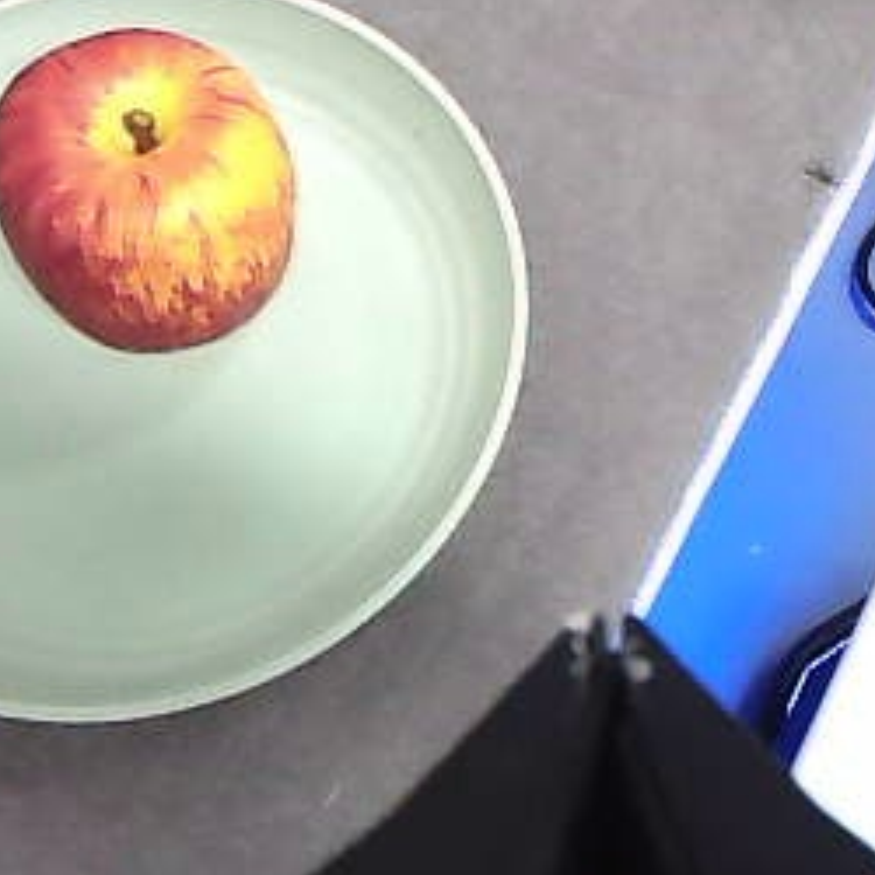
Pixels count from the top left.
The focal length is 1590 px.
When carrying the green plate at (40, 523) past obstacles, does the arm need less clearance than with the apple?
no
Suppose two copies of the apple slid sideways at the same speed in opposite directions. Which way, right or left, is the one that exits the photo last going?
right
Pulling the green plate at (40, 523) toward the side edge of the photo it's farthest from: left or right?
right
Which half of the photo, right or left, would you crop off to keep the apple?
right
Suppose a gap were cut just big enough for the apple to drop through. Could the green plate at (40, 523) be dropped through it?
no
